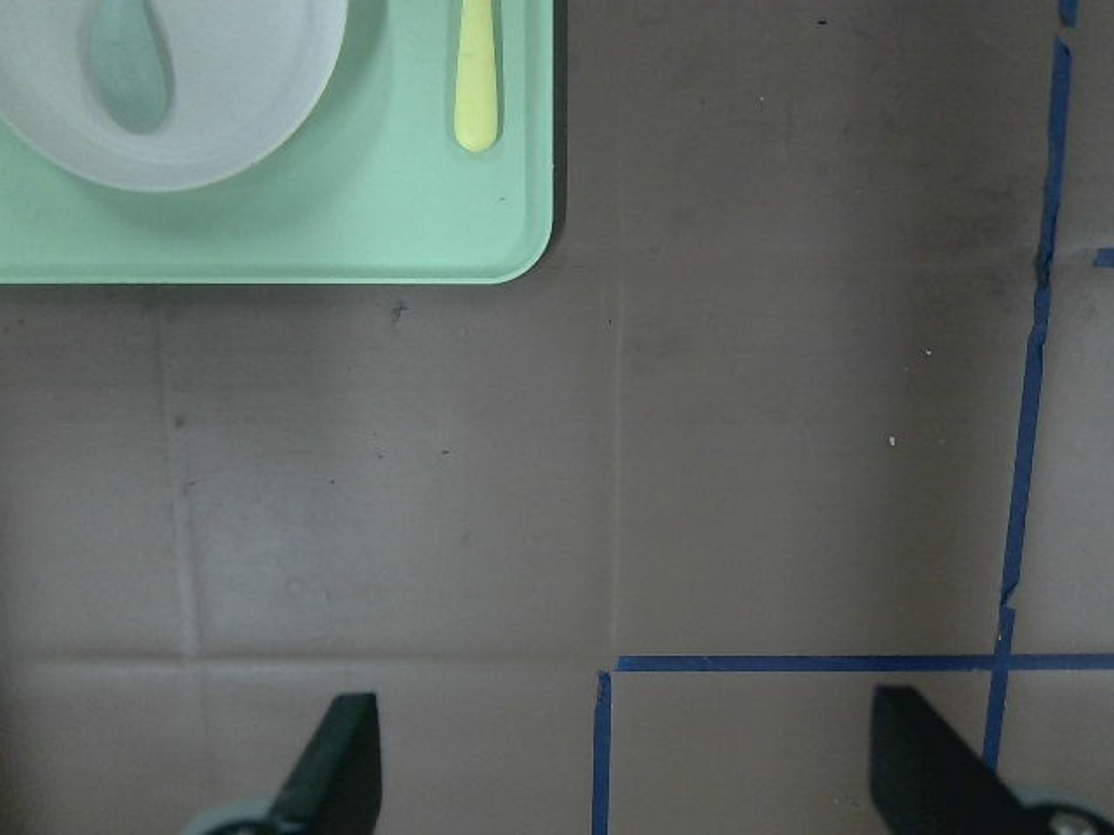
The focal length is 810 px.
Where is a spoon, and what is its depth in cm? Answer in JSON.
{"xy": [126, 44], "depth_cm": 41.1}
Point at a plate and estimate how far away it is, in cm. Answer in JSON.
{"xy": [253, 61], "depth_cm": 41.4}
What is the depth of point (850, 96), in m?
0.42
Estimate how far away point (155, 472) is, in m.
0.45
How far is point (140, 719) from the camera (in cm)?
47.6
